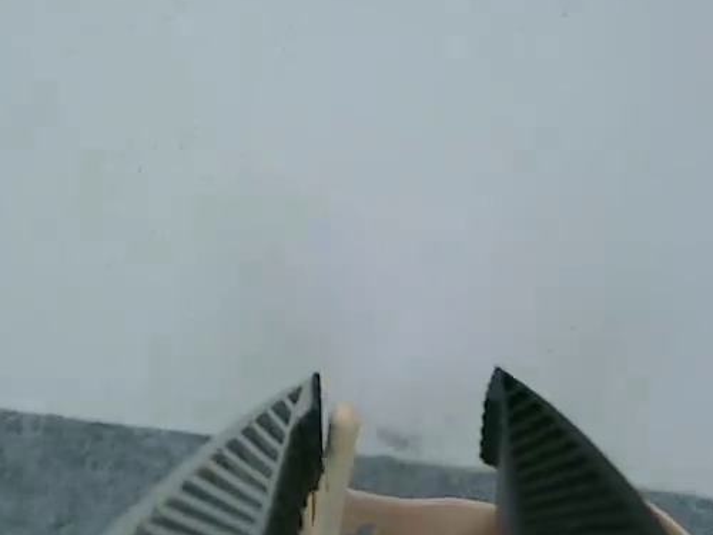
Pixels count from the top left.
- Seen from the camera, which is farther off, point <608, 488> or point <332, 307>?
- Seen from the camera, of point <608, 488> and point <332, 307> the further one is point <332, 307>.
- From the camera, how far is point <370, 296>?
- The distance from the camera to point <370, 296> is 0.355 m.
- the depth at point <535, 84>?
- Looking through the camera, point <535, 84> is about 0.302 m away.
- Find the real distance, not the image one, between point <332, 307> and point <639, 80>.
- Point <332, 307> and point <639, 80> sit about 0.192 m from each other.
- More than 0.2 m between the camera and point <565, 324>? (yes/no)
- yes
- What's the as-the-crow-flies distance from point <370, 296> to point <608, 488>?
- The estimated distance from point <608, 488> to point <370, 296> is 0.266 m.
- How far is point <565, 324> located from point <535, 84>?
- In the real scene, point <565, 324> and point <535, 84> are separated by 0.160 m, point to point.
